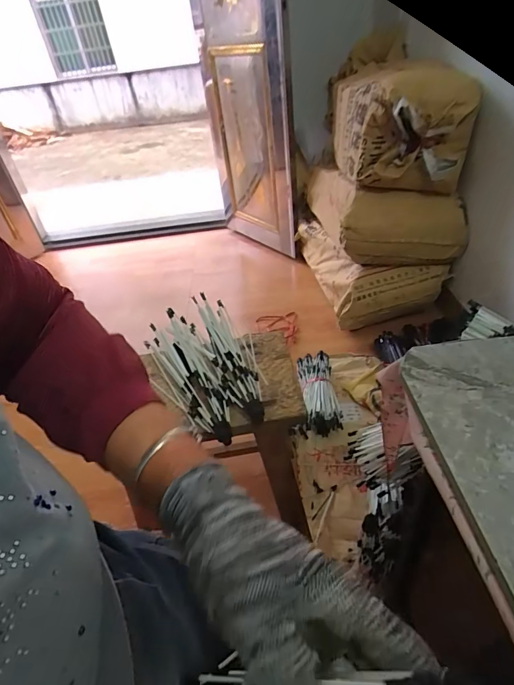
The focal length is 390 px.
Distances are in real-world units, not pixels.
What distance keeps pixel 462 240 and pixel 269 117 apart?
1.564 m

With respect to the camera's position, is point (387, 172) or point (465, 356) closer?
point (465, 356)

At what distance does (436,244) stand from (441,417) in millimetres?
1234

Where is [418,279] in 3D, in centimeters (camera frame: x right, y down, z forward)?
(61.2, -23.8, 146.9)

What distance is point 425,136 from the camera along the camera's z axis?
3.758ft

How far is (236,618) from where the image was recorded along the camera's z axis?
16.2 centimetres

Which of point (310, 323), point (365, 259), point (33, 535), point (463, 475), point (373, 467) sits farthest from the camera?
point (310, 323)

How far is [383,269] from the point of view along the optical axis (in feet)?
4.801

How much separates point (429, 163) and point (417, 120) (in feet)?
0.417

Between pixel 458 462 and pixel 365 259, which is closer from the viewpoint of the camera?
pixel 458 462

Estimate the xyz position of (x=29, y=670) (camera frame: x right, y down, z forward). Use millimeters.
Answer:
(-83, 120, 142)

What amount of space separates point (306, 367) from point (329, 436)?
0.849 feet

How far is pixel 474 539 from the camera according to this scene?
0.770 ft

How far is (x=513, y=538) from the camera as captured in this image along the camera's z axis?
0.737 ft

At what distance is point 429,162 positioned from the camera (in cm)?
117.6

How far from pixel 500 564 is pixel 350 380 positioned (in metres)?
1.165

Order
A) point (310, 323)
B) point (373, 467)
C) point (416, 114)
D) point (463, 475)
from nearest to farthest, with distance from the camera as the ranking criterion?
point (463, 475) → point (373, 467) → point (416, 114) → point (310, 323)

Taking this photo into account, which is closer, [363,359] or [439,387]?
[439,387]

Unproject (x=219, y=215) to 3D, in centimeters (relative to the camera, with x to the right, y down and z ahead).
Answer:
(-26.9, -91.8, 281.1)

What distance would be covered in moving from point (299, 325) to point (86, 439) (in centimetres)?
151.9

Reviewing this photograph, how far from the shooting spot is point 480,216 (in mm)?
1423

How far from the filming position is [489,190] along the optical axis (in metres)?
1.347

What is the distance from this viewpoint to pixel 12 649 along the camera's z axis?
13.8cm
